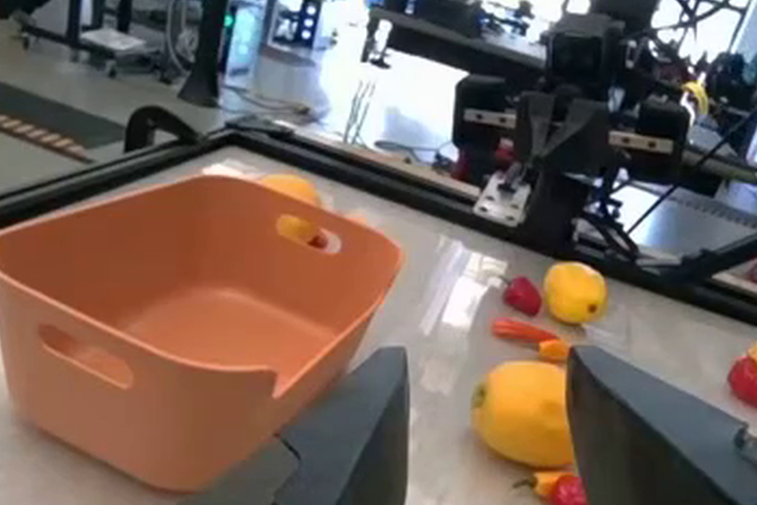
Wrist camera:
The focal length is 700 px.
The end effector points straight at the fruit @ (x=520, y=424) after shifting 0.041m to the right and 0.151m down.
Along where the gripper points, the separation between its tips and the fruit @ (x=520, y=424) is 0.226m.
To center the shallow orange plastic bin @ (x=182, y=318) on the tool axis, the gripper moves 0.160m to the left and 0.121m down.
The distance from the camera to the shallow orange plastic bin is 0.430m.
